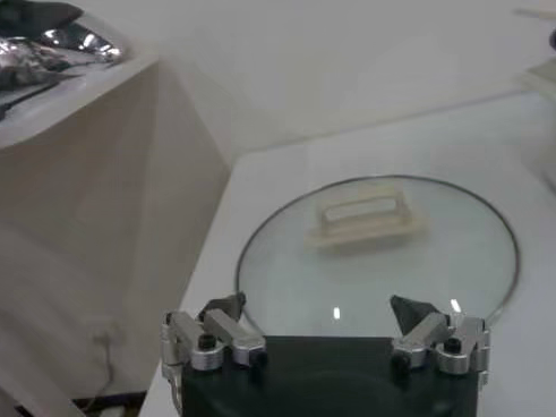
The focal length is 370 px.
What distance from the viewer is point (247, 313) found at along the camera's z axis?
359mm

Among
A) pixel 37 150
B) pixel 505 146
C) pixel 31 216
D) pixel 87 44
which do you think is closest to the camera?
pixel 505 146

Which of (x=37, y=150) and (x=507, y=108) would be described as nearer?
(x=507, y=108)

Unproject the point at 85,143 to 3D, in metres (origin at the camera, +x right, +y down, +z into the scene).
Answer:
(-0.354, -0.120, 0.711)

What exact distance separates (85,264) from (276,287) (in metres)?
0.667

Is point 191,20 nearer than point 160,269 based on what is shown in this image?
Yes

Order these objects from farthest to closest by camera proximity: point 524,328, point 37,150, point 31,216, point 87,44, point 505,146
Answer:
point 31,216
point 37,150
point 87,44
point 505,146
point 524,328

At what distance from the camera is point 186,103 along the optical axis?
65.5cm

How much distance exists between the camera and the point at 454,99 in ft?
1.990

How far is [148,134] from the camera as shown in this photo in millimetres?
693

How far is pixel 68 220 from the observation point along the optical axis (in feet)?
2.668

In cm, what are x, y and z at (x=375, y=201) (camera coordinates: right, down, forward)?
(9.7, -0.7, 36.5)

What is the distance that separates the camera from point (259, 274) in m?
0.397

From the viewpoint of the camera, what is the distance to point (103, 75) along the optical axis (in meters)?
0.494

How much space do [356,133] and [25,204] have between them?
685mm

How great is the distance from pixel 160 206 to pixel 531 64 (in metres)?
0.715

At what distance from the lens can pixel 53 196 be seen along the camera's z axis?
0.783m

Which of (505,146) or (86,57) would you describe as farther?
(86,57)

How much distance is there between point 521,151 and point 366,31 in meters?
0.289

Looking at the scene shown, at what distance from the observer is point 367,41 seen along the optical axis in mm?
574

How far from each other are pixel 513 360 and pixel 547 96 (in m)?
0.213

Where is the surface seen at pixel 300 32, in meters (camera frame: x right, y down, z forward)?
(0.036, -0.273, 0.577)

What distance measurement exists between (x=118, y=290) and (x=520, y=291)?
0.862 metres
